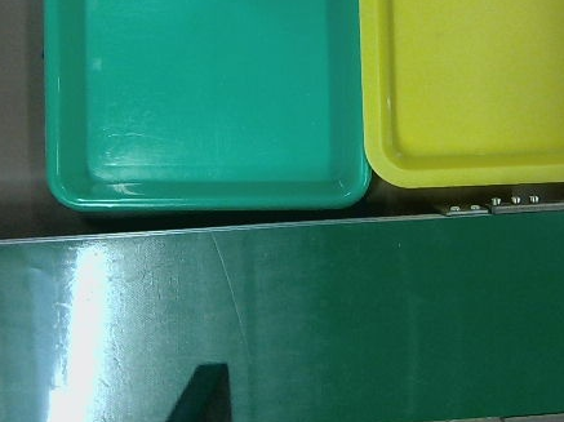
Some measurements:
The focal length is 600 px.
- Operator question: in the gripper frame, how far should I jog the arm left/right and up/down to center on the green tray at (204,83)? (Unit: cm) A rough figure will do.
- Shift 14 cm left and 9 cm up.
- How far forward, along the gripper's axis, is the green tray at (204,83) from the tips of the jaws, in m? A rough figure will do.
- 0.34 m.
